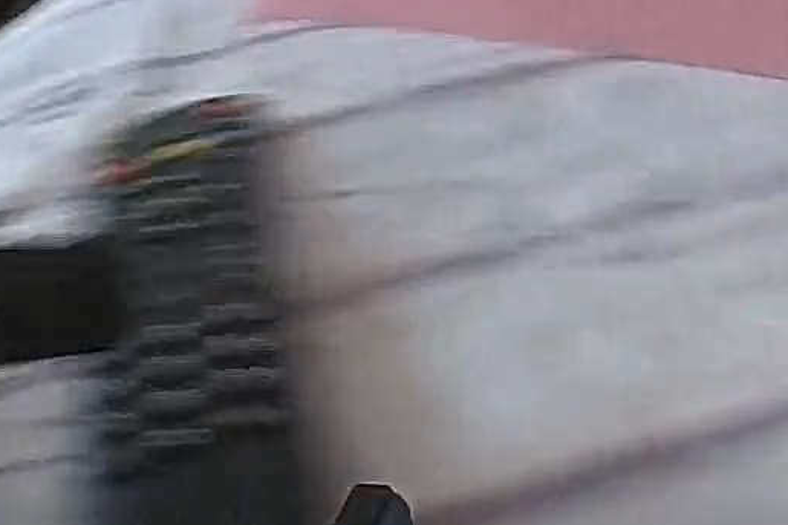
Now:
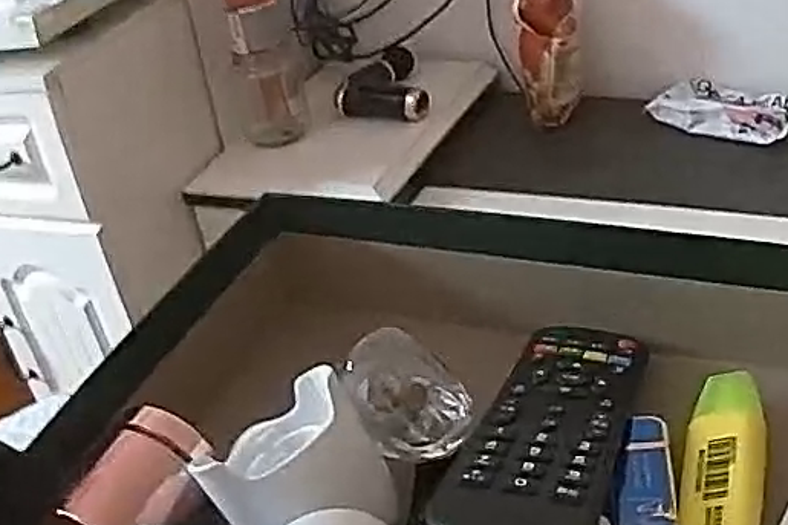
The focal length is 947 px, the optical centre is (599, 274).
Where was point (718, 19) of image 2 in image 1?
out of view
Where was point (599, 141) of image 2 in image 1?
out of view
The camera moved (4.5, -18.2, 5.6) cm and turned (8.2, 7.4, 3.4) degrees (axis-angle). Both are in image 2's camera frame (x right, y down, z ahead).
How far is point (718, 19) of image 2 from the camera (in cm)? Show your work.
In image 1: out of view, so can't triangulate
Depth by eye ≈ 123.6 cm
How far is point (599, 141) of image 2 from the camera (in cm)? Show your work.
In image 1: out of view, so can't triangulate
Depth by eye ≈ 120.9 cm
